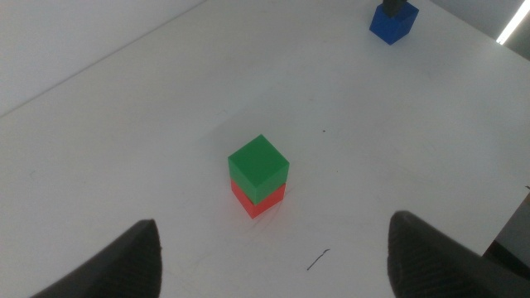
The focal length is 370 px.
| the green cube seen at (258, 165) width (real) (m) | 0.064 |
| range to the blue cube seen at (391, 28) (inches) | 25.0 |
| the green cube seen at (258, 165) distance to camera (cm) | 41.4 |
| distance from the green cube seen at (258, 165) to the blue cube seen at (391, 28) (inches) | 15.1 |
